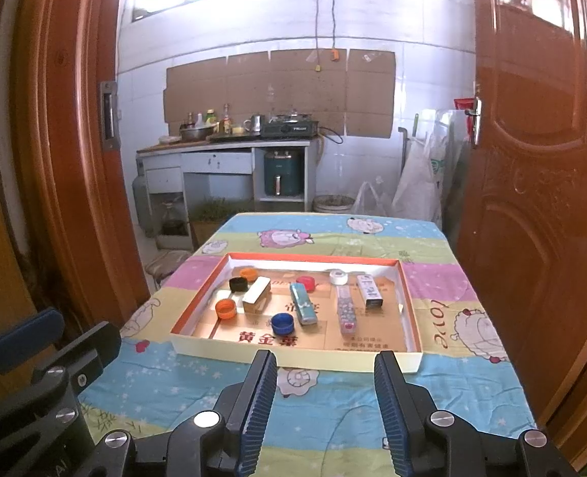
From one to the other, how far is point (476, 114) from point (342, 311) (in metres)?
0.976

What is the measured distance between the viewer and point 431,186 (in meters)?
1.484

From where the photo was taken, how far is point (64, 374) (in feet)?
0.280

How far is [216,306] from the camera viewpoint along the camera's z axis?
431mm

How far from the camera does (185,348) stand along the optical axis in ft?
1.171

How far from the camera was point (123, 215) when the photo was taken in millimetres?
430

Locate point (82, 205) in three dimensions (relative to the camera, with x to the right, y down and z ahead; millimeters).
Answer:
(-281, -52, 350)

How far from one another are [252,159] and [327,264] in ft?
4.799

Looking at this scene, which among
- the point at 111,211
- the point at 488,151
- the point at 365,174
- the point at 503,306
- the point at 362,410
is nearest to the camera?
the point at 362,410

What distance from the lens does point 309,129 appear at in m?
1.736

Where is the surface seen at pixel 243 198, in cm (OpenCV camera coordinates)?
(-36.7, -29.1, 226.3)

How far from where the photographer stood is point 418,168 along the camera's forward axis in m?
1.505

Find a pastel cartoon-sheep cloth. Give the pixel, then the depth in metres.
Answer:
(333, 447), 0.239 metres

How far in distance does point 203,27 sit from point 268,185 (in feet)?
4.882

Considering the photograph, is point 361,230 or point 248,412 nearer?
point 248,412

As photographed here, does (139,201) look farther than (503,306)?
Yes

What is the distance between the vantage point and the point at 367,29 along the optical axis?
6.125 feet

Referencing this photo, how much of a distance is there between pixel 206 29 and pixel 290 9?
2.224ft
